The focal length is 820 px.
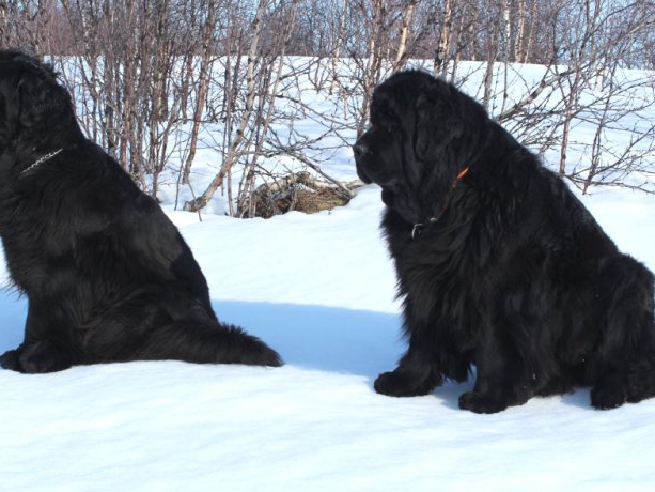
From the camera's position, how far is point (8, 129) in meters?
4.15

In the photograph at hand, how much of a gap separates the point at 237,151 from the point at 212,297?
315cm

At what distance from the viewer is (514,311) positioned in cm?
347

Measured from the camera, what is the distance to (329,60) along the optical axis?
12819mm

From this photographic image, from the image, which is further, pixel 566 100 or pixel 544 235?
pixel 566 100

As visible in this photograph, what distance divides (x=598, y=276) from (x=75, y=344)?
2.54m

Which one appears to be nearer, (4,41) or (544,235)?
(544,235)

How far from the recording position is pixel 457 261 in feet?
11.6

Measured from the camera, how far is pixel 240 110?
890cm

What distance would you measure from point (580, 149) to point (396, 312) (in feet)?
28.8

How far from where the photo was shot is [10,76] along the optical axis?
13.5ft

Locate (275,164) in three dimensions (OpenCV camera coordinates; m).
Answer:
(-0.64, -1.00, 9.96)

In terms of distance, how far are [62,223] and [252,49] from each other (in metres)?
4.84

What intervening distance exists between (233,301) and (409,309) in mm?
2260

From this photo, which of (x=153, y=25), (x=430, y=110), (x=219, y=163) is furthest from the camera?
(x=219, y=163)

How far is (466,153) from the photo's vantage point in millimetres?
3552

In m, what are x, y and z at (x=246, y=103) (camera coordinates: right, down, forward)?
(-0.86, -1.52, 8.66)

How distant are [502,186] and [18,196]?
7.88ft

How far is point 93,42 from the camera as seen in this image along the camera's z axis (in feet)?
26.8

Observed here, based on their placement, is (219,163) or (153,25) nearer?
(153,25)

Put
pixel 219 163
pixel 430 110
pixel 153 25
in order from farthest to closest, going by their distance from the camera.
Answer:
pixel 219 163 > pixel 153 25 > pixel 430 110

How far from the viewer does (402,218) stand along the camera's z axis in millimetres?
3727

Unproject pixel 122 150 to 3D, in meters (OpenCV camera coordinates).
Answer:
(-2.15, -1.00, 8.48)
